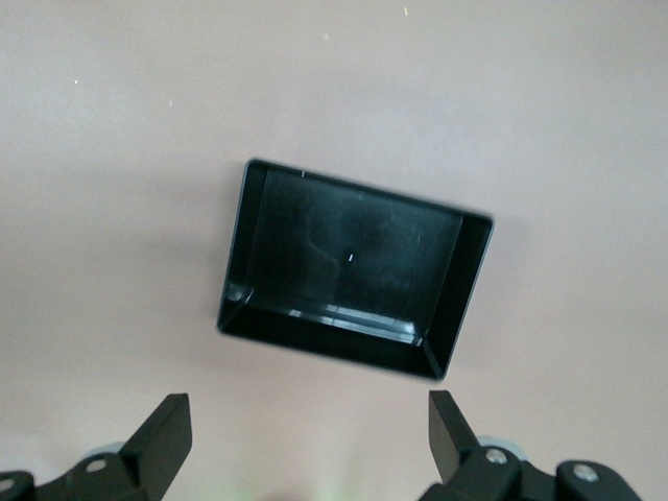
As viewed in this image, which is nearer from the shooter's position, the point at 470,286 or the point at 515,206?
the point at 470,286

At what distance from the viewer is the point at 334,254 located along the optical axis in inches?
24.39

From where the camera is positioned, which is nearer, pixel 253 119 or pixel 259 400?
pixel 253 119

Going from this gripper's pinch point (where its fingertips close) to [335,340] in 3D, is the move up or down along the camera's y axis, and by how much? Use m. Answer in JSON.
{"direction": "down", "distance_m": 0.072}

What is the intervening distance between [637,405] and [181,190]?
31.86 inches

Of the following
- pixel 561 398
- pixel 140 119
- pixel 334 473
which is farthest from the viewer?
pixel 334 473

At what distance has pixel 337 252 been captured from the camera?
0.62m

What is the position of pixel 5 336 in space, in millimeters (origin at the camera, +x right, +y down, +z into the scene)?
(-557, 142, 674)

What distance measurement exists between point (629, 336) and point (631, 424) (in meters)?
0.16

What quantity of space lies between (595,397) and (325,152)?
59.0 cm

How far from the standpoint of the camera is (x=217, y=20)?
55.2cm

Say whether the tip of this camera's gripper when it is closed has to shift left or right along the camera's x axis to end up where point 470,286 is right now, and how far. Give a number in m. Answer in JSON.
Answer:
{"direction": "right", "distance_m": 0.193}

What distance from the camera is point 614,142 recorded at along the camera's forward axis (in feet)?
1.86

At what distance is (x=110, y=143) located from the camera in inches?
23.44

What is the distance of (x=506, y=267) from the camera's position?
0.62m

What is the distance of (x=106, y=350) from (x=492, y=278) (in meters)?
0.64

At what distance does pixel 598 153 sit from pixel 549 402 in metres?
0.40

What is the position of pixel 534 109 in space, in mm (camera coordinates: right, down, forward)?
(278, -201, 563)

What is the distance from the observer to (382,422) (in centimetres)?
68.4

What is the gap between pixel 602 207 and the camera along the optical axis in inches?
23.22

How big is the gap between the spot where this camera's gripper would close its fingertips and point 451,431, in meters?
0.06

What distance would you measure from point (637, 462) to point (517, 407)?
0.769ft

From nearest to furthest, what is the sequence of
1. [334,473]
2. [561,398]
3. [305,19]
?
[305,19] < [561,398] < [334,473]

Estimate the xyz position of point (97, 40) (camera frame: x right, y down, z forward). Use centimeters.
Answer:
(-33.7, -29.9, 56.4)

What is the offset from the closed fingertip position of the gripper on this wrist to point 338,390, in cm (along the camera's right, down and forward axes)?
(1.4, 17.2, 51.0)

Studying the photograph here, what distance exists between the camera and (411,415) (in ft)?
2.23

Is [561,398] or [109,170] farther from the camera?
[561,398]
